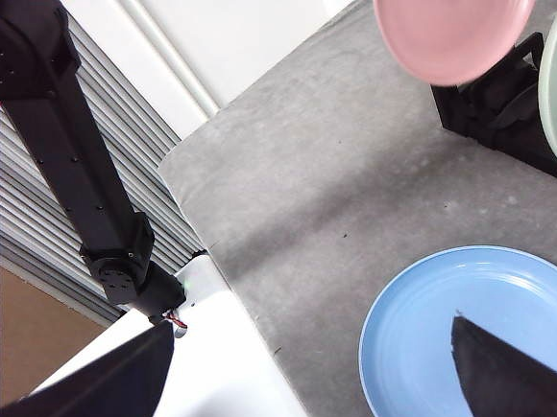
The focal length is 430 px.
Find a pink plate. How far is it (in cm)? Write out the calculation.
Pixel: (447, 42)
Endpoints: (386, 43), (515, 43)
Span in the image = 515 − 386 = 129 px
Real span ≈ 11.6 cm
Depth = focal length × real span / span in the image = 430 × 11.6 / 129 = 38.7 cm
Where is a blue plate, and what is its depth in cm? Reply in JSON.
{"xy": [515, 294], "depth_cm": 38.3}
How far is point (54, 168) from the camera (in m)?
0.39
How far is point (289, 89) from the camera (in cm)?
80.7
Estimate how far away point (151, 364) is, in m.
0.11
